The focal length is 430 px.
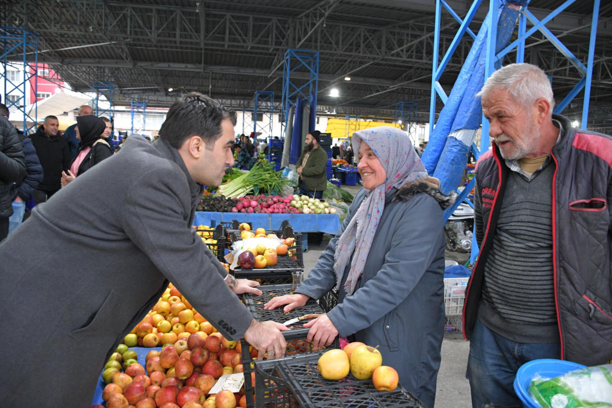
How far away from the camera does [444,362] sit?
3680mm

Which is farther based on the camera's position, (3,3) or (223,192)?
(3,3)

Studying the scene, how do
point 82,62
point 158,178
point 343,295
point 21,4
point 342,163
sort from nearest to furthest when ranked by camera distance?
point 158,178
point 343,295
point 21,4
point 82,62
point 342,163

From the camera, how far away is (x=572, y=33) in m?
12.2

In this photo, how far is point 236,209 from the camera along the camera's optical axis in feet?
22.2

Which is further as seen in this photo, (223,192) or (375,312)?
(223,192)

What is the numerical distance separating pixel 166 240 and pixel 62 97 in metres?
22.3

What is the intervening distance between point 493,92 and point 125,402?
6.79ft

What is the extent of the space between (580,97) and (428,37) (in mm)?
11971

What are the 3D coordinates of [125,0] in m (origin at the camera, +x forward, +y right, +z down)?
(13.07, -5.49, -6.17)

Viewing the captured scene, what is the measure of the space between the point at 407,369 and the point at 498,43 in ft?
9.94

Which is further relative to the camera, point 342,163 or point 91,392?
point 342,163

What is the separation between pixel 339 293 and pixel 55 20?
16.0 metres

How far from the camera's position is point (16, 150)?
3.79 meters

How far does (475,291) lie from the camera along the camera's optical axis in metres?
1.92

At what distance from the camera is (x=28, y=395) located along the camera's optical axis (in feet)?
4.47

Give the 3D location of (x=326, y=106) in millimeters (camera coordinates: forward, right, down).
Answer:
(33250, 1581, -7549)

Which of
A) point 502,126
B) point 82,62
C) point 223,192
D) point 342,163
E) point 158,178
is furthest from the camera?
point 342,163

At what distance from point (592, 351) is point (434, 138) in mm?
2914

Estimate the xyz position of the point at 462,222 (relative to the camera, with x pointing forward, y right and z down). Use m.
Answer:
(7.21, 2.62, 0.32)

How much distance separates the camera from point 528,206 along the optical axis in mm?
1734

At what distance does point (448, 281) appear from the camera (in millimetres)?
4195

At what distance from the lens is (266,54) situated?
1722 centimetres
